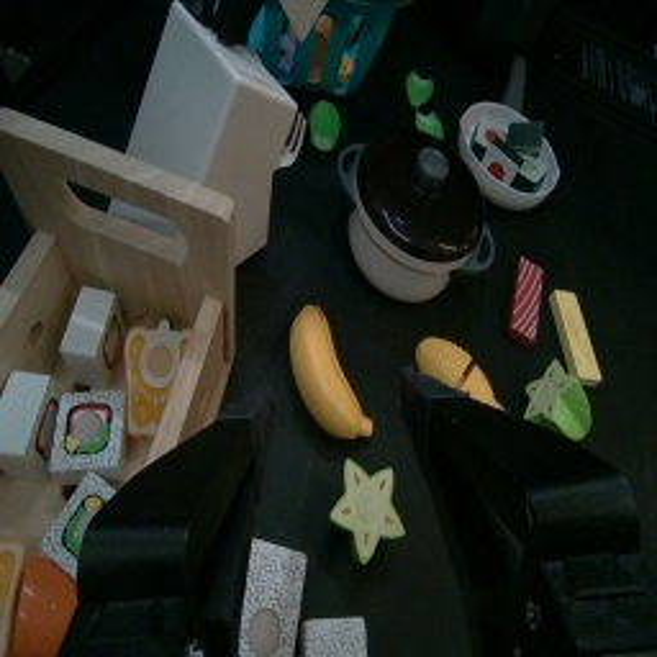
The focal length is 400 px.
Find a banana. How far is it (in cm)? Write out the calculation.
Pixel: (319, 381)
Endpoints: (298, 389), (342, 369)
Apparent size = √((342 - 298)² + (389 - 369)²) = 48 px
Actual size ≈ 3.1 cm
Depth = focal length · actual size / apparent size = 400 · 3.1 / 48 = 25.8 cm
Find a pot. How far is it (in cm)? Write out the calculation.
Pixel: (417, 219)
Endpoints: (349, 234), (477, 196)
Apparent size = √((477 - 349)² + (234 - 196)²) = 134 px
Actual size ≈ 9.9 cm
Depth = focal length · actual size / apparent size = 400 · 9.9 / 134 = 29.6 cm
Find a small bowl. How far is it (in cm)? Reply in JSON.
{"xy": [499, 193], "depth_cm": 37.5}
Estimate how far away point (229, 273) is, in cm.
20.8
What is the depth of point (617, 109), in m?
0.499
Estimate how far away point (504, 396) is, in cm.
30.7
